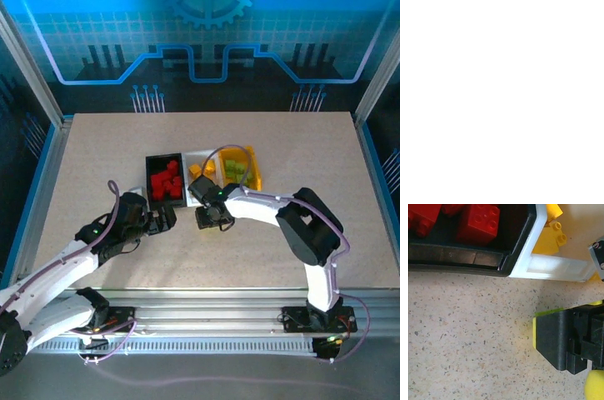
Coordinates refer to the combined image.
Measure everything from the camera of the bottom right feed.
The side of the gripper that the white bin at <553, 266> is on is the right.
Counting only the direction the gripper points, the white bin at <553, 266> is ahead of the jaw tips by 16.5 cm.
